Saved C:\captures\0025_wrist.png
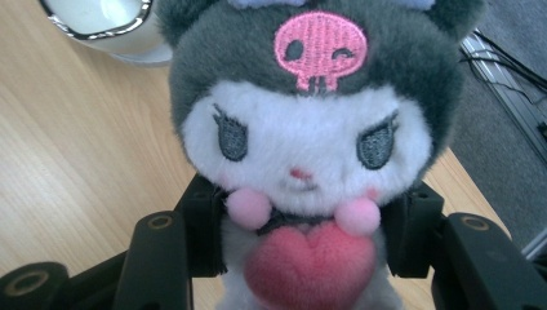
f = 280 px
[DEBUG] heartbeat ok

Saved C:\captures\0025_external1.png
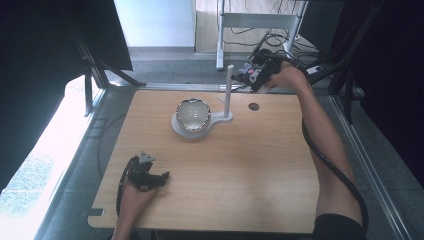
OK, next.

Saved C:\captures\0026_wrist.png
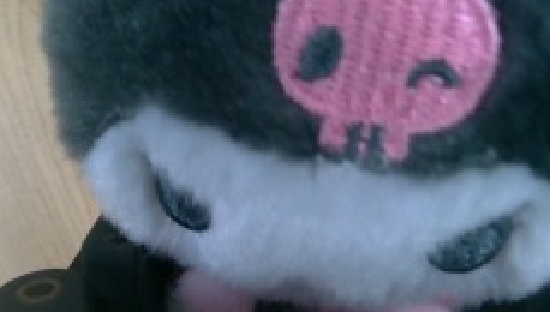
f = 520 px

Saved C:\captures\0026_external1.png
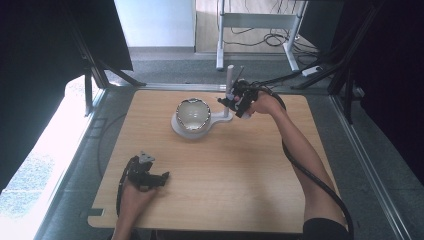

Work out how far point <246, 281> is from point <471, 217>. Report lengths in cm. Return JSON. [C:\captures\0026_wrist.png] {"value_cm": 3}
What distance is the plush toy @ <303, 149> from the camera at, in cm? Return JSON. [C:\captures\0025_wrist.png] {"value_cm": 7}
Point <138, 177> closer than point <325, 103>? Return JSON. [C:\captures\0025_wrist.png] {"value": false}
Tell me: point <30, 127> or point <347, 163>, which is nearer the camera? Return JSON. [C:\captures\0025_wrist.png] {"value": "point <347, 163>"}
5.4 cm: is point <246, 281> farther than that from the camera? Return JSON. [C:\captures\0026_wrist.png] {"value": true}
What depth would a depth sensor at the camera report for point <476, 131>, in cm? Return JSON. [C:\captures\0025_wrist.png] {"value_cm": 106}
